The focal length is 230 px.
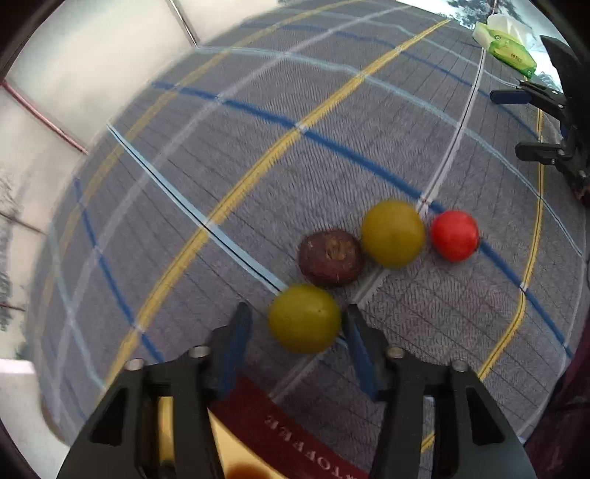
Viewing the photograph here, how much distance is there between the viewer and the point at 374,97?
0.16 m

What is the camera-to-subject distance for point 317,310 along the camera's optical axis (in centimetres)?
10.1

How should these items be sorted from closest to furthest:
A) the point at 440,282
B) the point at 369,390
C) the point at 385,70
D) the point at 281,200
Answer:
the point at 369,390
the point at 440,282
the point at 281,200
the point at 385,70

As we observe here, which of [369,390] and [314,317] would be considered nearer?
[369,390]

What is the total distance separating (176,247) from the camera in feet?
0.51

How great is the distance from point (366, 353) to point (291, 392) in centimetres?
6.9

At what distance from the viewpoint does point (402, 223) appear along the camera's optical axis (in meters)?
0.10

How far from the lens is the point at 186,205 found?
16.2 centimetres

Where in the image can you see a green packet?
(511, 52)

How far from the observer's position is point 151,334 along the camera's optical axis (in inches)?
5.57

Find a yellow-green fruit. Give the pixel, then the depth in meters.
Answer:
[304, 319], 0.098 meters

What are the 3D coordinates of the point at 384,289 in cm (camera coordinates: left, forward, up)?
(-5.2, 12.5, -2.4)

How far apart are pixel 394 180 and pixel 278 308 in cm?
11.3

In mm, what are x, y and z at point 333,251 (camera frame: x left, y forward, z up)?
(-19, 113, -1)

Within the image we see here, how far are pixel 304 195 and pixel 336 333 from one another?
0.290 ft

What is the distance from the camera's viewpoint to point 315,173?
0.15 m

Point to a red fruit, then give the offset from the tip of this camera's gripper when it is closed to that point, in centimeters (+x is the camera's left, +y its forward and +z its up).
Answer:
(454, 236), offset (-8.7, -2.9, 4.2)

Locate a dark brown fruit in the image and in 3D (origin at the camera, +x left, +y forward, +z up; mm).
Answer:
(331, 258), at (-17, 111, -4)

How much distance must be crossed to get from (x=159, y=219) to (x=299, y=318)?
0.14m

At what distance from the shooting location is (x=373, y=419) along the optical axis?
10.6 cm

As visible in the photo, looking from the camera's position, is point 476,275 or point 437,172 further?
point 437,172
